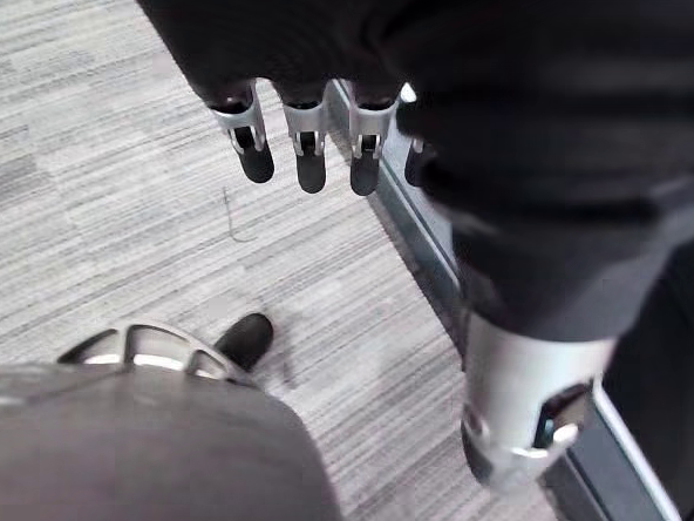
Input: The spot at pixel [591, 312] to the spot at pixel [230, 163], how far? Give it in cm. No need to be exact.
Output: roughly 64 cm
Input: Does the spot at pixel [640, 466] or the spot at pixel [340, 53] sit farther from the camera?
Output: the spot at pixel [640, 466]
Input: Tell me how far into the scene the spot at pixel [230, 163] sits, measured from the camera. Give it in cm. No need to be exact.
Output: roughly 63 cm
Input: I want to know how far the spot at pixel [340, 53] is from the spot at pixel [640, 466]. Give it in cm. No need to be exact.
Output: roughly 68 cm
Input: If you measured from the camera, would the spot at pixel [591, 312] or the spot at pixel [442, 227] be closer?
Output: the spot at pixel [591, 312]
Input: What distance separates the spot at pixel [287, 372] from the camera? Give it in cm. No need to be exact.
Output: roughly 56 cm
Input: What distance is the spot at pixel [212, 200] from the camera at? Give it in cm. No need to be exact.
Output: roughly 61 cm
